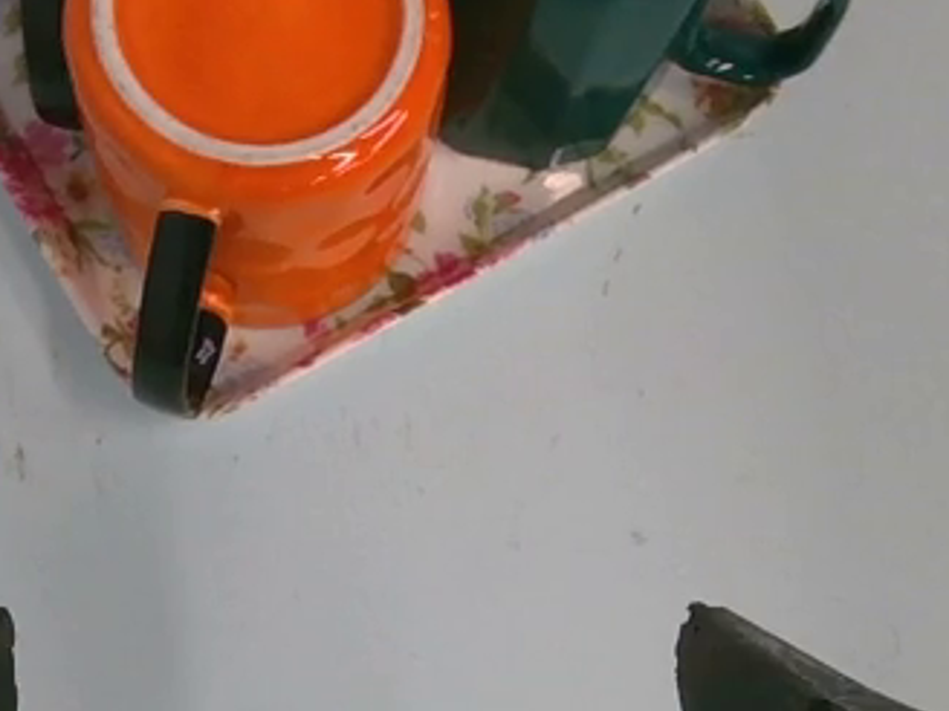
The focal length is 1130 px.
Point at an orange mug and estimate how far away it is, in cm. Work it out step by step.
Pixel: (256, 27)
Edges: (95, 156), (443, 84)
Size in pixels = √((443 - 95)² + (156 - 84)²) = 355 px
Actual size ≈ 7.7 cm
Distance = focal length · actual size / size in pixels = 1130 · 7.7 / 355 = 24.5 cm
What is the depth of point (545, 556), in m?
0.313
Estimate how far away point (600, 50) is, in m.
0.268
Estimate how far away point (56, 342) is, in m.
0.313
